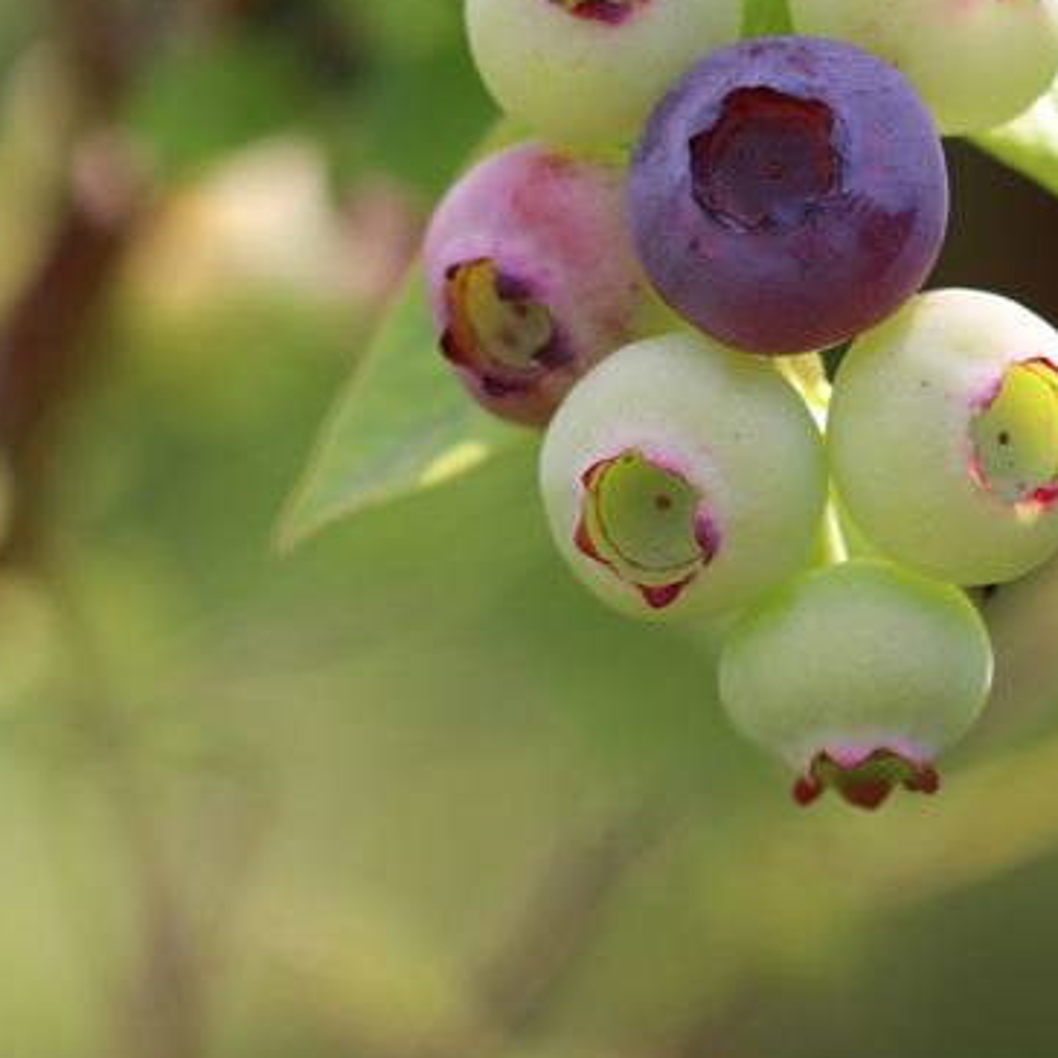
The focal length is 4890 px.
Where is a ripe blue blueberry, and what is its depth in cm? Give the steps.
Position in the image: (789, 193)
Edge pixels: (661, 295), (914, 94)
Size in the image = sqrt((914 - 661)^2 + (295 - 94)^2) = 323 px
True size ≈ 1.3 cm
Distance = focal length * true size / size in the image = 4890 * 1.3 / 323 = 19.7 cm
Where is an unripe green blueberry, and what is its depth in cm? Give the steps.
Position in the image: (681, 478)
Edge pixels: (542, 495), (821, 460)
Size in the image = sqrt((821 - 542)^2 + (495 - 460)^2) = 281 px
True size ≈ 1.1 cm
Distance = focal length * true size / size in the image = 4890 * 1.1 / 281 = 19.1 cm
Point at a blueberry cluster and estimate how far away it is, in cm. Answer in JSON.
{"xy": [771, 277], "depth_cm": 18.9}
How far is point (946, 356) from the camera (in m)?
0.191
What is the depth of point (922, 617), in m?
0.191
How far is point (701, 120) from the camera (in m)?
0.192
